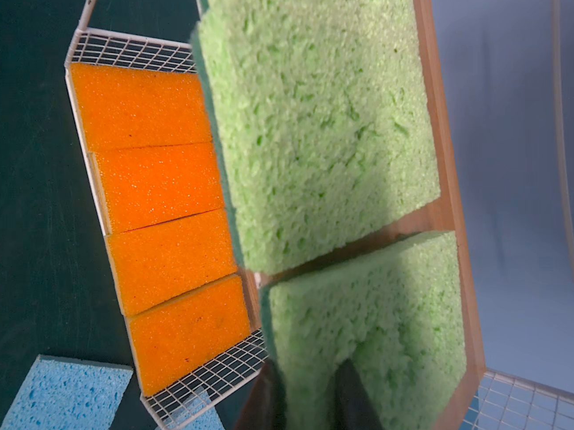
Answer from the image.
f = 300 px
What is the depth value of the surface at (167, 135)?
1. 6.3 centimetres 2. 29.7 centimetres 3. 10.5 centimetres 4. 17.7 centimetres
2
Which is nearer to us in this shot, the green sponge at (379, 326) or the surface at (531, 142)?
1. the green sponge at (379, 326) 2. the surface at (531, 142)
1
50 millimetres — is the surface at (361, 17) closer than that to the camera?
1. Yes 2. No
2
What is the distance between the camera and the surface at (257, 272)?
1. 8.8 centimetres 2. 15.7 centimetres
1
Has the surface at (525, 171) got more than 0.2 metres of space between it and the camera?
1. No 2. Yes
2
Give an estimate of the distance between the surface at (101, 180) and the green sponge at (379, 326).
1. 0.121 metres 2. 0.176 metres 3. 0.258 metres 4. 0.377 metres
3
